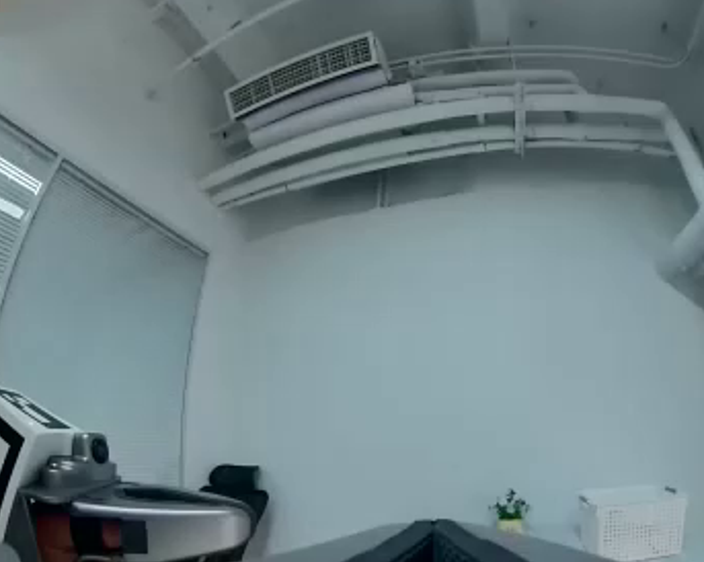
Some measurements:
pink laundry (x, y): Not in view
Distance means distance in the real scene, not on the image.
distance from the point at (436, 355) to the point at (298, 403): 0.85 metres
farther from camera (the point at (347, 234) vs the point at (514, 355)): The point at (347, 234)
